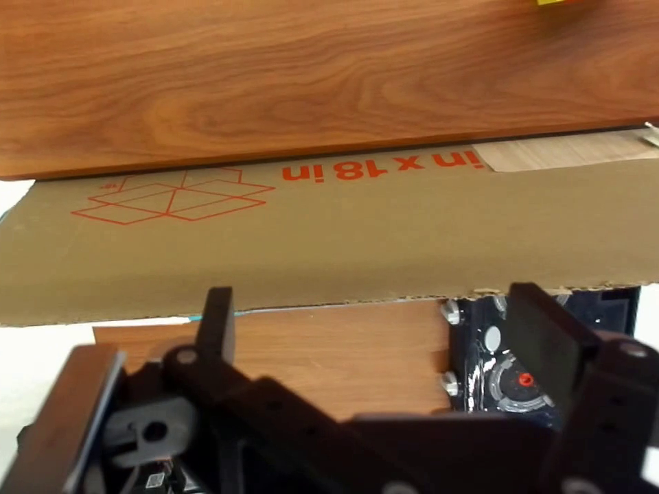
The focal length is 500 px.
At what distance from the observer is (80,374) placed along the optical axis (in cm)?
9.9

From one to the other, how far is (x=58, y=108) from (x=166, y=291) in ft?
0.67

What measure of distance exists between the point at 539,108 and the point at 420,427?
0.36m

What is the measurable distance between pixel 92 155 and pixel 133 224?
93 mm

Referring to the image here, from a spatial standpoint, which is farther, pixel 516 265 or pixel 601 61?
pixel 601 61

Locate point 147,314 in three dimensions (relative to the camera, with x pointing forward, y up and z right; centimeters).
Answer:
(26.3, -3.6, -9.8)

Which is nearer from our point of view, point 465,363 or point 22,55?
point 22,55

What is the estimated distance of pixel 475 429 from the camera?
98 millimetres

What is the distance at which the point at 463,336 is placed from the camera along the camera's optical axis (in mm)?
461

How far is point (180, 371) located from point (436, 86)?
1.110ft

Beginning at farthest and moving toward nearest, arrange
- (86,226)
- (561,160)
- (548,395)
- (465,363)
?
(465,363)
(561,160)
(86,226)
(548,395)

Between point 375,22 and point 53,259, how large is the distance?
27.9cm

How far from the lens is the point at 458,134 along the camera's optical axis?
1.328ft

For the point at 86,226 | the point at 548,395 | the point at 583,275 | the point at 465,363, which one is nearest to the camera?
the point at 548,395

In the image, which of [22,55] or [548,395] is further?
[22,55]

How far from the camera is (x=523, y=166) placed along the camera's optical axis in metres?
0.38

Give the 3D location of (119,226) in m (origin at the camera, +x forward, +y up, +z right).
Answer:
(0.341, 0.014, -0.147)

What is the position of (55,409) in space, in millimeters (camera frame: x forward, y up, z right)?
(91, -31, -51)

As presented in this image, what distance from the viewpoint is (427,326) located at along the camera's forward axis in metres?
0.47

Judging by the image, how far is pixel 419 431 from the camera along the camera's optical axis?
95mm

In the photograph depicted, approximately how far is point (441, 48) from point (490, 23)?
38 mm

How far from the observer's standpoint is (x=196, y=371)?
10.6 centimetres

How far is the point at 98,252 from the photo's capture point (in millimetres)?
314
